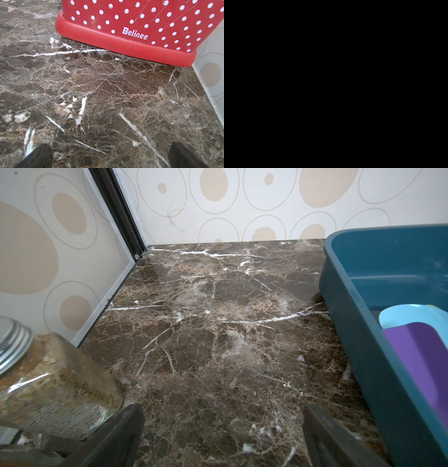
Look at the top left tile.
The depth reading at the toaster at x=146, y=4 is 17.6 centimeters.
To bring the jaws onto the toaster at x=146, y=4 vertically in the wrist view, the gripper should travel 9.4 centimeters up.
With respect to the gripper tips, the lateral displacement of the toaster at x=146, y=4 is 4.7 centimeters to the right.
